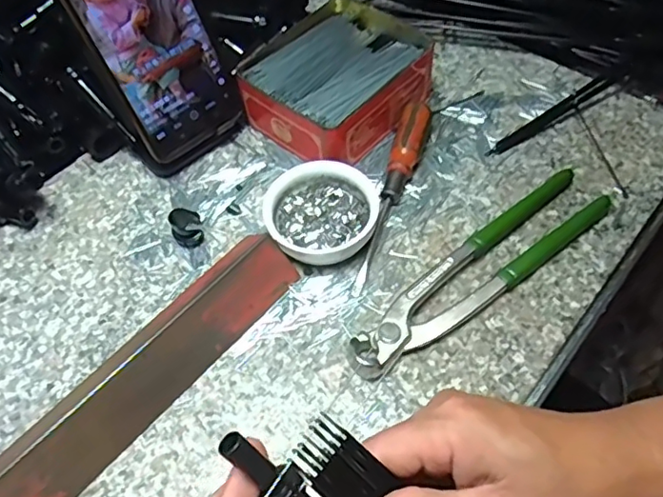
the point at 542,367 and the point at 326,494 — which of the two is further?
the point at 542,367

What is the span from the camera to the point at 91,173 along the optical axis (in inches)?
17.08

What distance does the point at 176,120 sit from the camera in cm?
40.3

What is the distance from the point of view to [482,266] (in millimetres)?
368

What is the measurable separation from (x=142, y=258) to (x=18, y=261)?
0.279 ft

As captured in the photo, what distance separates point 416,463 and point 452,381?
96 millimetres

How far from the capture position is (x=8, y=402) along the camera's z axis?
334 millimetres

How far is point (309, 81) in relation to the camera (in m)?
0.43

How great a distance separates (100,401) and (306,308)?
0.13 metres

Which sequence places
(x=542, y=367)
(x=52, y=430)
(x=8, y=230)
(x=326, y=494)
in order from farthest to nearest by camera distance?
(x=8, y=230) → (x=542, y=367) → (x=52, y=430) → (x=326, y=494)

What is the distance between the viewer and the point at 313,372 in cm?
33.3

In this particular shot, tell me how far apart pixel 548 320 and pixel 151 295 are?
0.24 metres

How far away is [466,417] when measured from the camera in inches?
9.16

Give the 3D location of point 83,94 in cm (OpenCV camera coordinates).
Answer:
(-17.7, -11.0, 41.4)

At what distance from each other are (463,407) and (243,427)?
13.3 centimetres

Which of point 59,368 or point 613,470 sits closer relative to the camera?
point 613,470

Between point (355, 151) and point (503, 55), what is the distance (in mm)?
173

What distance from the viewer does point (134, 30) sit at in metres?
0.37

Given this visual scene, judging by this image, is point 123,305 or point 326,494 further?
point 123,305

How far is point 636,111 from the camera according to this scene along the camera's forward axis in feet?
1.44

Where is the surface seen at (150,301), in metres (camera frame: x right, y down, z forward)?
(-0.114, 0.033, 0.367)

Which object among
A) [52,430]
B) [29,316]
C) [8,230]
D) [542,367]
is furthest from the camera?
[8,230]

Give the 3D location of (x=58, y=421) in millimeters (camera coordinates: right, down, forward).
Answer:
(-141, 90, 300)
